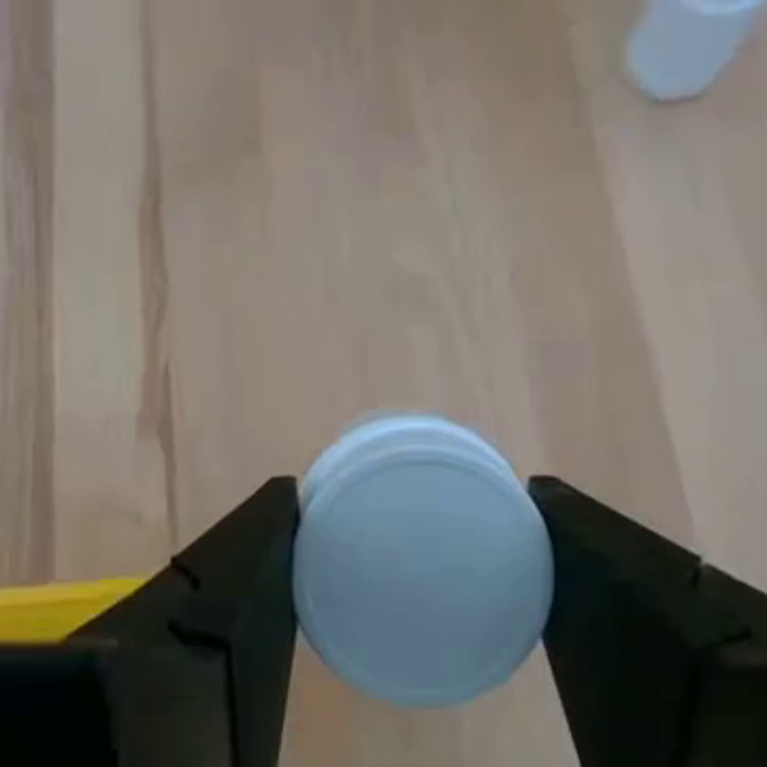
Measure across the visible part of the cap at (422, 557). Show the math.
Real size ~ 4.1 cm
Edge pixels: (422, 414), (422, 706)
Size in pixels = 706 - 414 = 292 px
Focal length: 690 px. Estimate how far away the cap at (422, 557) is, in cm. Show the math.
Depth = focal length * real size / size in pixels = 690 * 4.1 / 292 = 9.7 cm
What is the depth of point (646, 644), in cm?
6.9
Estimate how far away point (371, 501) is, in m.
0.096
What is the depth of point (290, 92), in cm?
30.5
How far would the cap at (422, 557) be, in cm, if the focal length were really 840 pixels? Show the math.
Depth = focal length * real size / size in pixels = 840 * 4.1 / 292 = 11.8 cm
